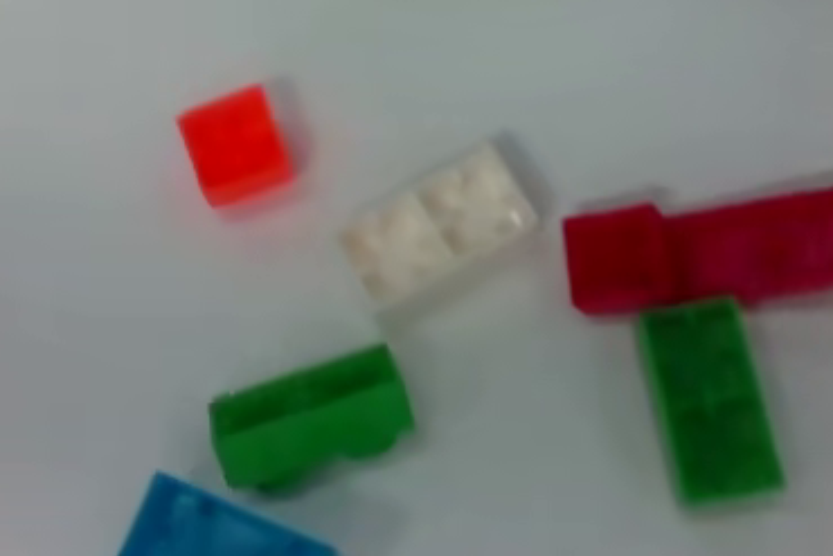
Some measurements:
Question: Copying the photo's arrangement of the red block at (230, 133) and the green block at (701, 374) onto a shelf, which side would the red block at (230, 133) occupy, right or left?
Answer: left

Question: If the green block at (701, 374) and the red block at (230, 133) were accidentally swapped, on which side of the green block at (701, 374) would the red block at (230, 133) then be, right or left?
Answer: right

